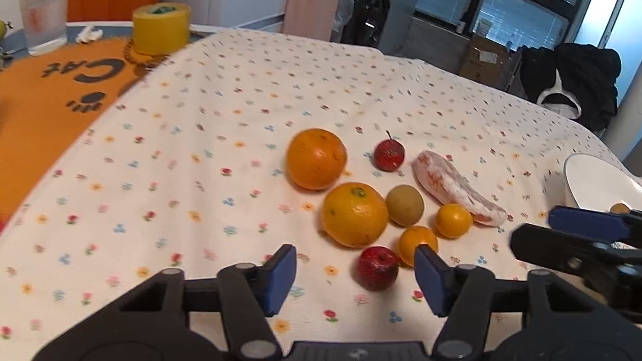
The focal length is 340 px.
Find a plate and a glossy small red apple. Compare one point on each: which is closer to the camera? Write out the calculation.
Plate: at (597, 185), depth ≈ 31.0 cm
Glossy small red apple: at (389, 154), depth ≈ 26.1 cm
Depths: 26.1 < 31.0
Closer: glossy small red apple
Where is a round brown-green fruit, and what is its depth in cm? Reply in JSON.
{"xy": [404, 201], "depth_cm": 21.7}
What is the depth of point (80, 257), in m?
0.137
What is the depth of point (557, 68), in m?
1.029
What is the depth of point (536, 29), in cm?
227.7
